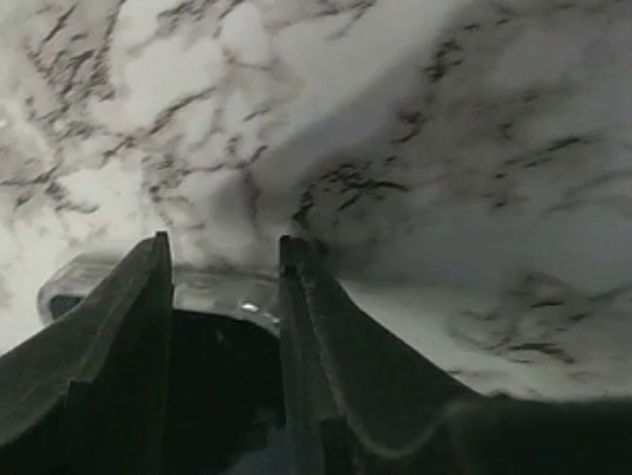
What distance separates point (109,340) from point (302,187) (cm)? Approximately 5.2 cm.
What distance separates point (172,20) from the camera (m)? Approximately 0.130 m.
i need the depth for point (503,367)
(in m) Approximately 0.145 m.
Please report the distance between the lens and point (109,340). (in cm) Approximately 9.7 cm.
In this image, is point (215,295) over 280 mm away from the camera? No.
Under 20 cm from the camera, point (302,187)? Yes.
